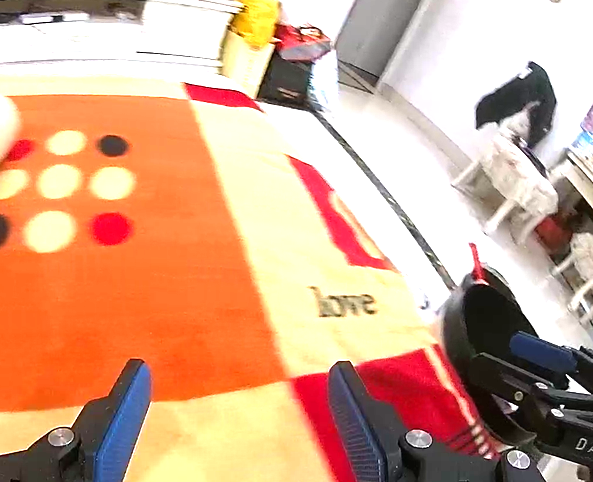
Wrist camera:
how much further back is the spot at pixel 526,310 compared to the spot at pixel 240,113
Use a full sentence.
Behind the spot at pixel 240,113, at a greater camera distance, sits the spot at pixel 526,310, by 117.8 centimetres.

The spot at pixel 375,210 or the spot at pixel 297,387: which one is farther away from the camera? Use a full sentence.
Of the spot at pixel 375,210 and the spot at pixel 297,387, the one sitting further away is the spot at pixel 375,210.

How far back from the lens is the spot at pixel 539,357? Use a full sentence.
The camera is separated from the spot at pixel 539,357 by 21.9 centimetres.

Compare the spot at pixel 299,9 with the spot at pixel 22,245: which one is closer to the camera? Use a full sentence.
The nearer to the camera, of the spot at pixel 299,9 and the spot at pixel 22,245, is the spot at pixel 22,245.

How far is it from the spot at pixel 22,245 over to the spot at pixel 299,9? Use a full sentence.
The spot at pixel 22,245 and the spot at pixel 299,9 sit about 197.4 centimetres from each other.

